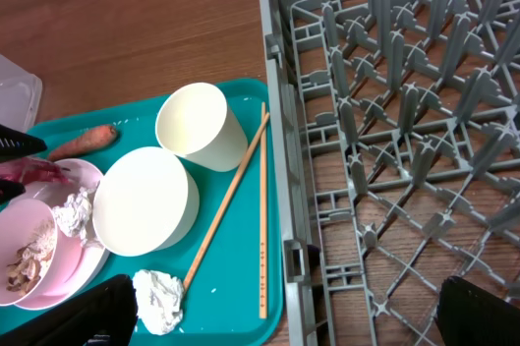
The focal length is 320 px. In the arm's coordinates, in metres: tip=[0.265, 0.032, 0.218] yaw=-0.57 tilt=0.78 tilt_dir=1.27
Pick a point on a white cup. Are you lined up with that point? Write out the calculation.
White cup: at (201, 133)
Where the gripper would land if lowered vertically: (345, 284)
Offset right in the image ≈ -0.148 m
Offset up in the image ≈ 0.157 m
Image right, in the arm's axes = (cos(yaw), sin(yaw)) = (cos(-0.57), sin(-0.57)) = (0.842, -0.540)
Image up, in the arm's axes = (-sin(yaw), cos(yaw)) = (0.540, 0.842)
Move = offset right · image right + offset up · image up = -0.148 · (0.842, -0.540) + 0.157 · (0.540, 0.842) = (-0.040, 0.212) m
Target = tip + move = (0.265, 0.032) + (-0.040, 0.212) = (0.225, 0.244) m
Distance to move = √((-0.040)² + 0.212²) = 0.216 m
Lined up (within 0.02 m)? 0.216 ≥ 0.02, so no
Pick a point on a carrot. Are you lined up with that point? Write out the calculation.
Carrot: at (99, 137)
Where the gripper would land if lowered vertically: (345, 284)
Offset right in the image ≈ -0.311 m
Offset up in the image ≈ 0.181 m
Image right, in the arm's axes = (cos(yaw), sin(yaw)) = (cos(-0.57), sin(-0.57)) = (0.842, -0.540)
Image up, in the arm's axes = (-sin(yaw), cos(yaw)) = (0.540, 0.842)
Move = offset right · image right + offset up · image up = -0.311 · (0.842, -0.540) + 0.181 · (0.540, 0.842) = (-0.164, 0.320) m
Target = tip + move = (0.265, 0.032) + (-0.164, 0.320) = (0.101, 0.352) m
Distance to move = √((-0.164)² + 0.320²) = 0.360 m
Lined up (within 0.02 m)? 0.360 ≥ 0.02, so no
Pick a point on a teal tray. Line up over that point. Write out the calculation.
Teal tray: at (222, 325)
Where the gripper would land if lowered vertically: (345, 284)
Offset right in the image ≈ -0.126 m
Offset up in the image ≈ -0.040 m
Image right, in the arm's axes = (cos(yaw), sin(yaw)) = (cos(-0.57), sin(-0.57)) = (0.842, -0.540)
Image up, in the arm's axes = (-sin(yaw), cos(yaw)) = (0.540, 0.842)
Move = offset right · image right + offset up · image up = -0.126 · (0.842, -0.540) + (-0.040) · (0.540, 0.842) = (-0.128, 0.034) m
Target = tip + move = (0.265, 0.032) + (-0.128, 0.034) = (0.137, 0.066) m
Distance to move = √((-0.128)² + 0.034²) = 0.132 m
Lined up before the move (within 0.02 m)? 0.132 ≥ 0.02, so no
